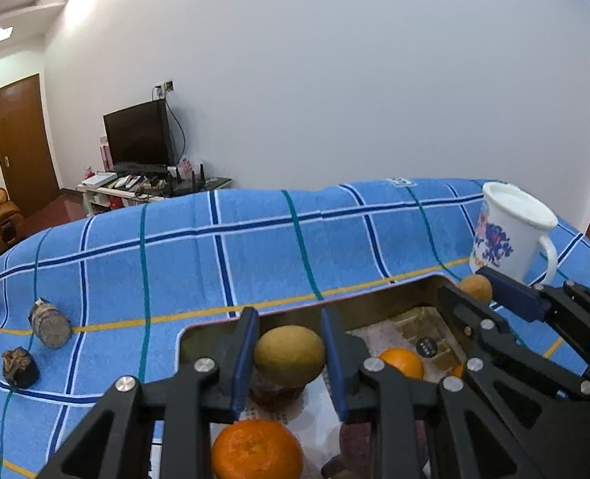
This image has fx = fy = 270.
**Question:** i need the depth for the cloth at x=254, y=256
a: 17 centimetres b: 8 centimetres c: 25 centimetres d: 11 centimetres
**Answer:** c

**Question:** which is nearer, the spot at x=426, y=282 or the spot at x=325, y=73
a: the spot at x=325, y=73 b: the spot at x=426, y=282
**Answer:** b

**Question:** closest to cam between the spot at x=128, y=252 and the spot at x=402, y=342?
a: the spot at x=128, y=252 b: the spot at x=402, y=342
**Answer:** b

**Question:** Where along the depth axis is the spot at x=90, y=380, counting from the camera?
a: 14 centimetres b: 25 centimetres
**Answer:** a

**Question:** Find the depth of the spot at x=146, y=117.
a: 63 centimetres b: 137 centimetres
**Answer:** b

**Question:** Work out how far the spot at x=371, y=195 is from the camera's viewpoint.
a: 9 centimetres b: 5 centimetres c: 29 centimetres d: 16 centimetres
**Answer:** c

**Question:** How far do you reckon the cloth at x=254, y=256 is from the spot at x=325, y=73?
a: 110 centimetres b: 188 centimetres
**Answer:** a

**Question:** Please estimate how far the spot at x=402, y=342 lies from the spot at x=128, y=252.
a: 26 centimetres b: 45 centimetres c: 78 centimetres
**Answer:** a

